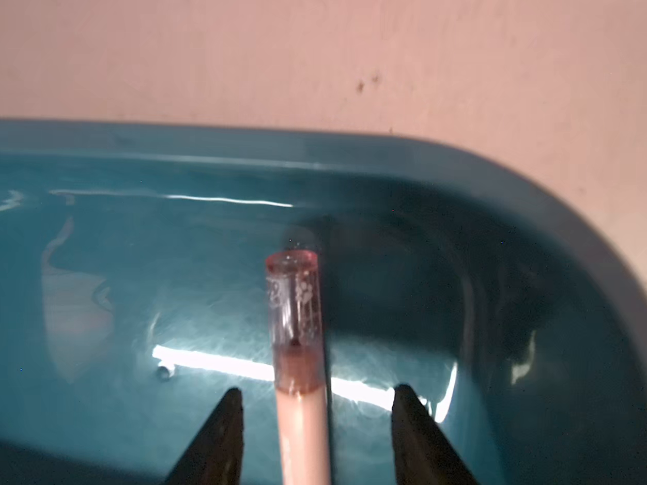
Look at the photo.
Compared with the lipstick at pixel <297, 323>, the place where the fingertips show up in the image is lower.
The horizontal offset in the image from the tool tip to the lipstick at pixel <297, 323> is 1.1 centimeters to the left.
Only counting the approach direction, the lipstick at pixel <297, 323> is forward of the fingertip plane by 2.6 centimeters.
